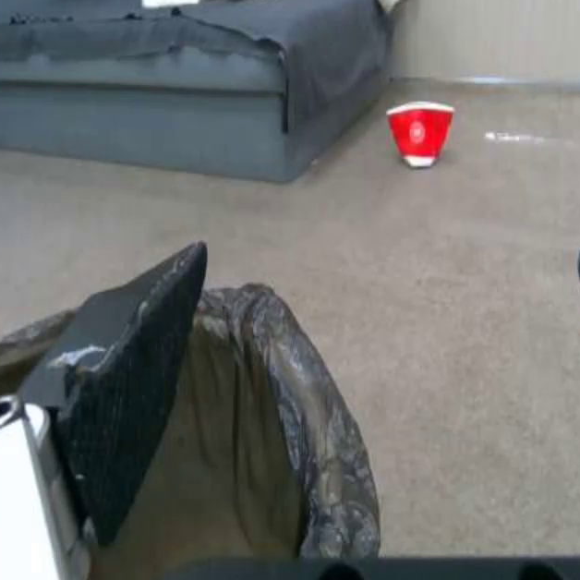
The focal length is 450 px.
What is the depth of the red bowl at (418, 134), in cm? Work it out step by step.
Real size ≈ 12.2 cm
Opposite edges: (393, 134), (447, 134)
Apparent size = 447 − 393 = 54 px
Distance from the camera = focal length × real size / apparent size = 450 × 12.2 / 54 = 101.7 cm
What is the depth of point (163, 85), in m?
1.061
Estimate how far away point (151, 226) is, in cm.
97.2
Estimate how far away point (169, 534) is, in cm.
30.7
